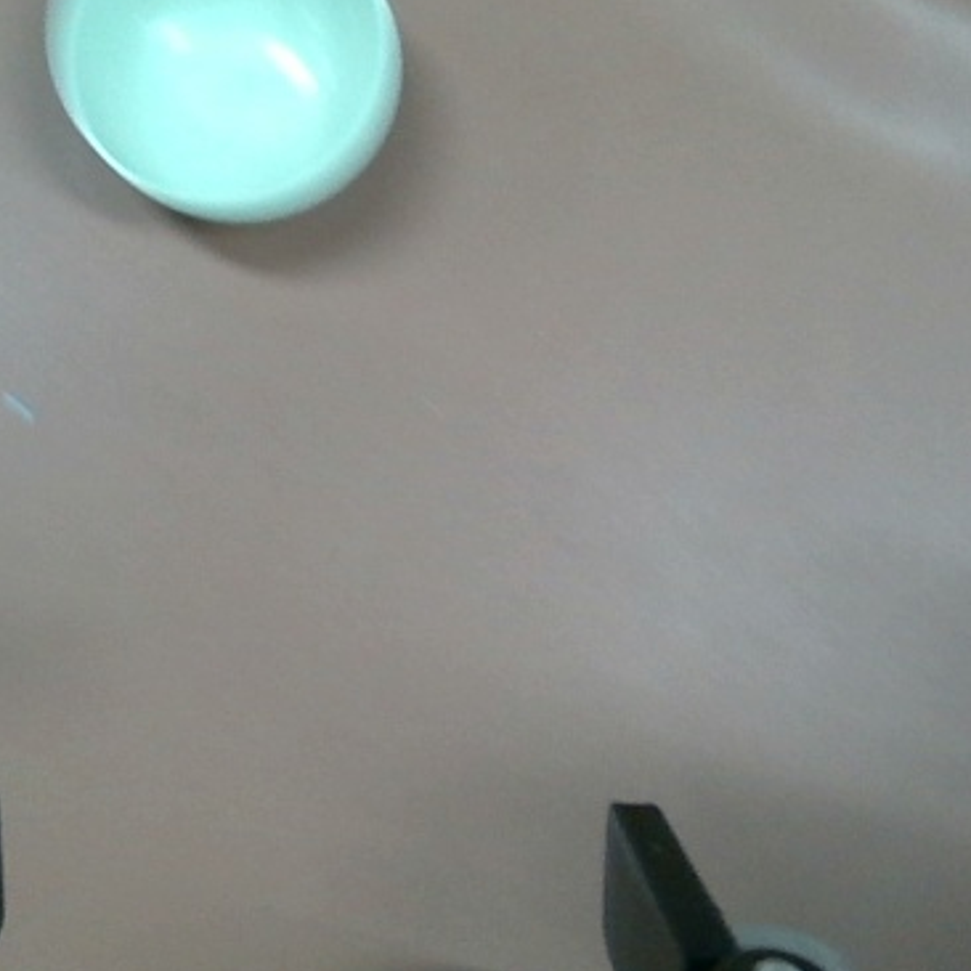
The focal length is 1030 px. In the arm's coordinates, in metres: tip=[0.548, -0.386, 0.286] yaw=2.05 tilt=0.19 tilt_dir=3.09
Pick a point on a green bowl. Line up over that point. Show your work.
Green bowl: pixel (221, 30)
Where the gripper would land: (285, 659)
Error right in the image ≈ -0.024 m
Error up in the image ≈ 0.276 m
Image right, in the arm's axes = (cos(yaw), sin(yaw)) = (cos(2.05), sin(2.05)) = (-0.461, 0.887)
Image up, in the arm's axes = (-sin(yaw), cos(yaw)) = (-0.887, -0.461)
Move = error right * image right + error up * image up = -0.024 * (-0.461, 0.887) + 0.276 * (-0.887, -0.461) = (-0.234, -0.149) m
Goal = tip + move = (0.548, -0.386) + (-0.234, -0.149) = (0.314, -0.535) m
Distance to move = sqrt((-0.234)^2 + (-0.149)^2) = 0.277 m
Already lined up (within 0.02 m)? 0.277 >= 0.02, so no
